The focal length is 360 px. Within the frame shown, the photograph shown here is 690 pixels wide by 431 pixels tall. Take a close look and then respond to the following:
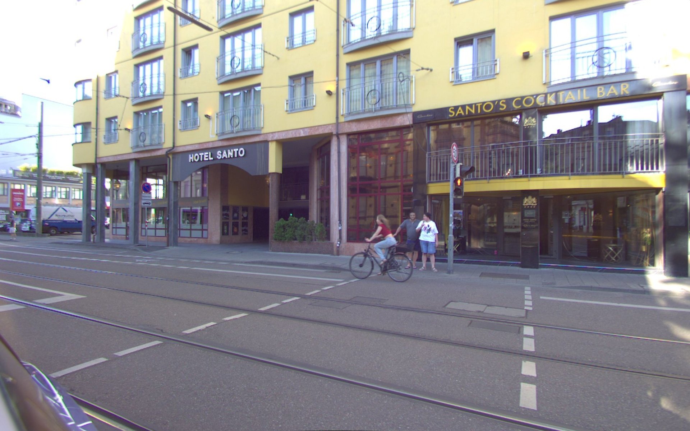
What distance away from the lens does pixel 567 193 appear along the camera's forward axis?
1243 centimetres

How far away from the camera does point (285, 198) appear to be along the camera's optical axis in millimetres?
24043

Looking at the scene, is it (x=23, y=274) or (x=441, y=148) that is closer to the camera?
(x=23, y=274)

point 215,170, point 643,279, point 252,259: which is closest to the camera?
point 643,279

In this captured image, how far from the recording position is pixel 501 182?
11144 millimetres

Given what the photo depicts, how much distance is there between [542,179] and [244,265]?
33.4ft

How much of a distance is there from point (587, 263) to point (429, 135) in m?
6.40

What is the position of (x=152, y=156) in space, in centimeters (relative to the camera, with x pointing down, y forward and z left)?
(-315, 2011, 1048)

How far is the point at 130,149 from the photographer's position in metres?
21.0

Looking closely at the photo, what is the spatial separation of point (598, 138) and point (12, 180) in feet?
199

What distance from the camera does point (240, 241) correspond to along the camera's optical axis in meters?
23.0

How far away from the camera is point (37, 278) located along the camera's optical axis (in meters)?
9.40

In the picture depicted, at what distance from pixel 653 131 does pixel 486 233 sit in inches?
461

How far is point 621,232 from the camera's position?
15039mm

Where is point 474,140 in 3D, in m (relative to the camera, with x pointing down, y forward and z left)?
(-2.47, 12.32, -4.64)

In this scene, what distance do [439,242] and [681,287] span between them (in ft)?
18.1

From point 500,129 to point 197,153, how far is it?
558 inches

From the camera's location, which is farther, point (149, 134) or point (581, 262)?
point (149, 134)

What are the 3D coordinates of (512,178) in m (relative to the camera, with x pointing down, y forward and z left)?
(-1.06, 10.98, -5.28)

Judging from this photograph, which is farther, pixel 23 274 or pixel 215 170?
pixel 215 170

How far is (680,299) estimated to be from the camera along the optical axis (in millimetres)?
7233

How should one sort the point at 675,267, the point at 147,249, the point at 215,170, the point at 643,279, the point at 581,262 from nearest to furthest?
the point at 643,279 → the point at 675,267 → the point at 581,262 → the point at 147,249 → the point at 215,170

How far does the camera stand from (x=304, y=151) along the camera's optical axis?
19.0m
